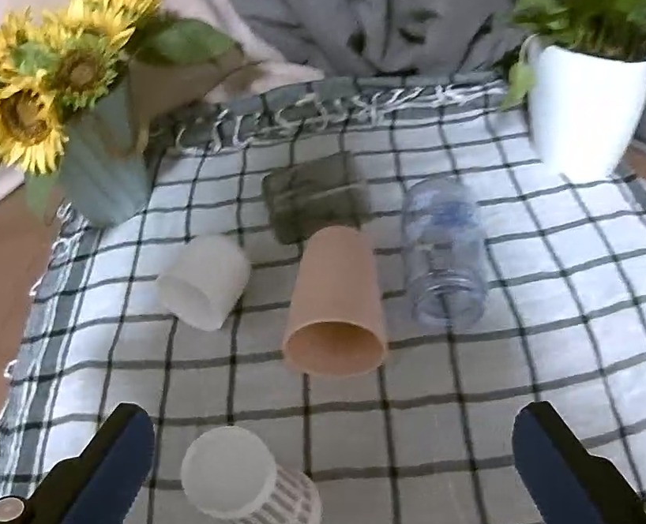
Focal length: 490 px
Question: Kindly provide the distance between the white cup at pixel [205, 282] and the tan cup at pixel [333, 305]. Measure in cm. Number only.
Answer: 11.3

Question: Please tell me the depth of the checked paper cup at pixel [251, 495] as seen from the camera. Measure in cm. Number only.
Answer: 22.7

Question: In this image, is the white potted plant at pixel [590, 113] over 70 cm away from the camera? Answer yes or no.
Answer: No

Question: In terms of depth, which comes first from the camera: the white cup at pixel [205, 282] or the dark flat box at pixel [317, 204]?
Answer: white cup

